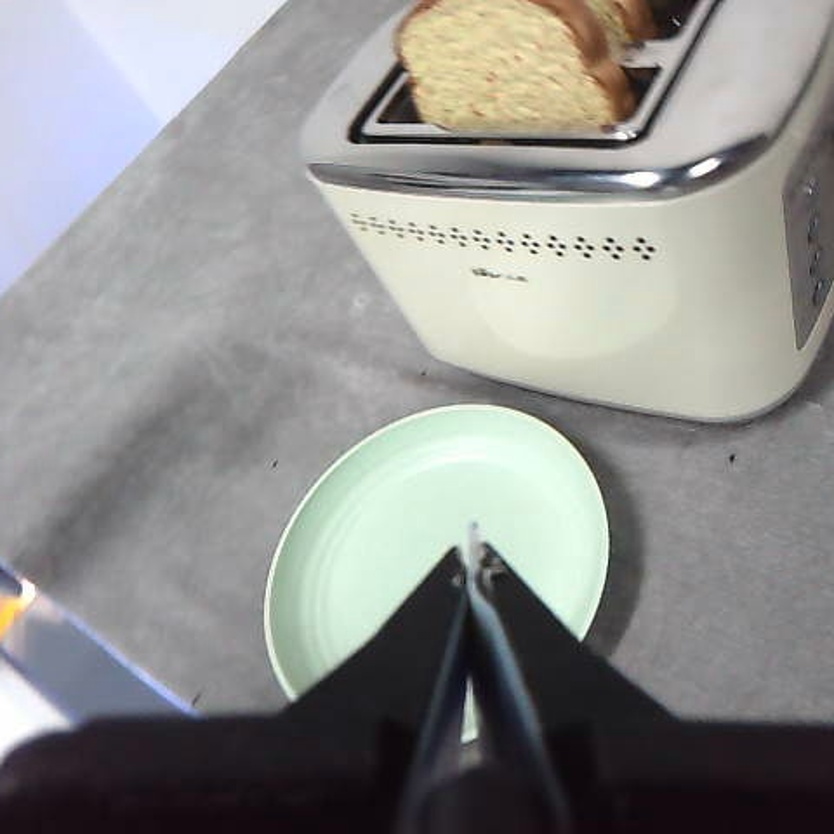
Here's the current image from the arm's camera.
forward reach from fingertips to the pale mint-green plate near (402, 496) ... 31.1 cm
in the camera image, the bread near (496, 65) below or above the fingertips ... Above
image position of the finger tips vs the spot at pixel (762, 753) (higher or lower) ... Higher
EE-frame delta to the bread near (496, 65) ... Right 1.1 cm; up 9.1 cm; forward 25.8 cm
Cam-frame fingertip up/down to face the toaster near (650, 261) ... Up
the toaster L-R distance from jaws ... Right 7.4 cm
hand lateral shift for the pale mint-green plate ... Left 4.2 cm
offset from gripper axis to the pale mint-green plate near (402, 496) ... Left 4.2 cm; down 14.6 cm
